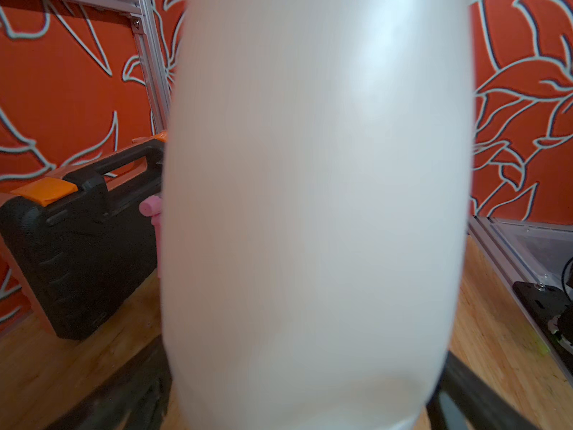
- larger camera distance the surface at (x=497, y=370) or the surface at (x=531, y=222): The surface at (x=531, y=222)
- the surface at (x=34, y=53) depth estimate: 36cm
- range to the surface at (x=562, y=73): 41cm
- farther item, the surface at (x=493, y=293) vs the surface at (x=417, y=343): The surface at (x=493, y=293)
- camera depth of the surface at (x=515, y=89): 44cm
